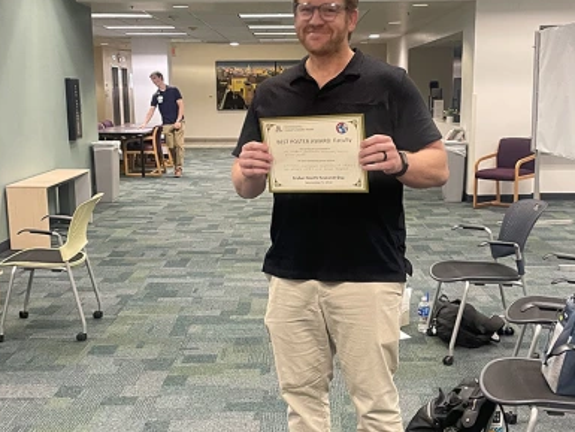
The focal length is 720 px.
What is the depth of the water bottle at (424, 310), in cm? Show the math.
Endpoints: (424, 293), (424, 333)
True span ≈ 23.0 cm
Span in the image = 333 - 293 = 40 px
Distance = focal length · true span / span in the image = 720 · 23.0 / 40 = 414.0 cm
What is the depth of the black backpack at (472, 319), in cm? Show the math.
Endpoints: (436, 311), (503, 333)
True span ≈ 36.6 cm
Span in the image = √((503 - 436)² + (333 - 311)²) = 71 px
Distance = focal length · true span / span in the image = 720 · 36.6 / 71 = 371.2 cm
